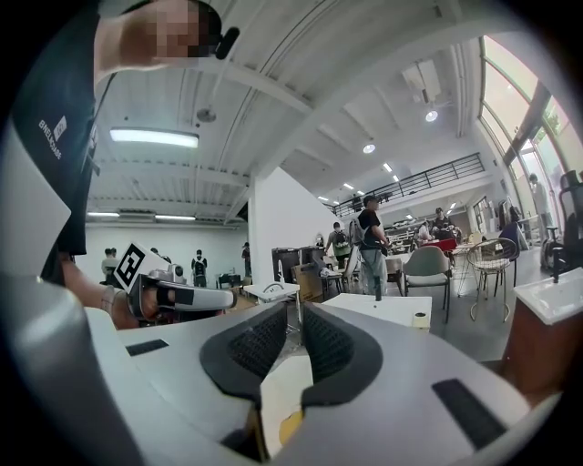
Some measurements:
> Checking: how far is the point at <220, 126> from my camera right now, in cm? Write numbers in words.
One hundred forty-eight centimetres
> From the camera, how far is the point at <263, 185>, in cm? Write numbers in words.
Two hundred seventy-six centimetres
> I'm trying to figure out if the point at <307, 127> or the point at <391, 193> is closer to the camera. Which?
The point at <307, 127>
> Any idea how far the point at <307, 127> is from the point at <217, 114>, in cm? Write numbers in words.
One hundred eighteen centimetres
